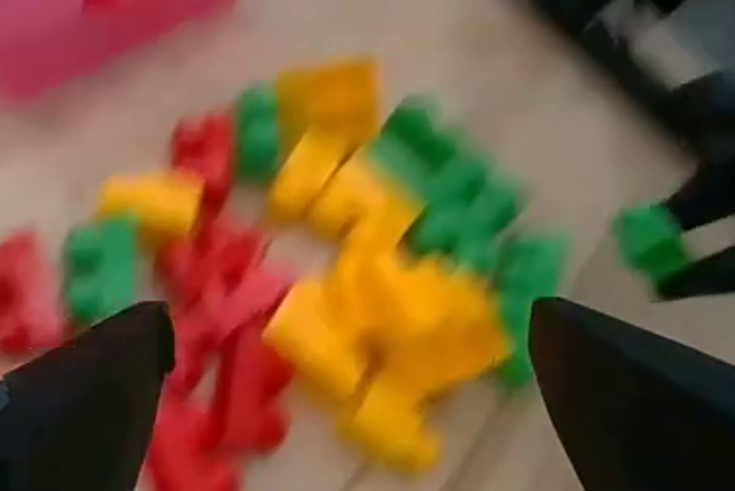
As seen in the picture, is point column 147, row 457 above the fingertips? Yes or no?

No

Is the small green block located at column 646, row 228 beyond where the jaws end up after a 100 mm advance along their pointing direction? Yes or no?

Yes

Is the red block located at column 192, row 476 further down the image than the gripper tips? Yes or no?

Yes

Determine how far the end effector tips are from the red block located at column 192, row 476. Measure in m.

0.235 m

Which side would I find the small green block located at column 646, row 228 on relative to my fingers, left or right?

Right

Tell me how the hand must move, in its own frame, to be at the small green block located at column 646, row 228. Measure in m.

0.208 m to the right, then 0.076 m down, then 0.256 m forward

